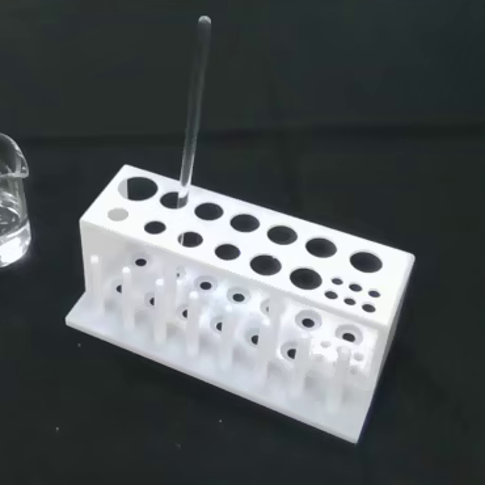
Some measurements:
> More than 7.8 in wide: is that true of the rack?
no
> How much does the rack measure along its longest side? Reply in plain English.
Best guess, 9.1 in.
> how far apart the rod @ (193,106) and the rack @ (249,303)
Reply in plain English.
Roughly 5.6 in in a straight line.
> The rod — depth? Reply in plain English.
Maybe 21.0 in.
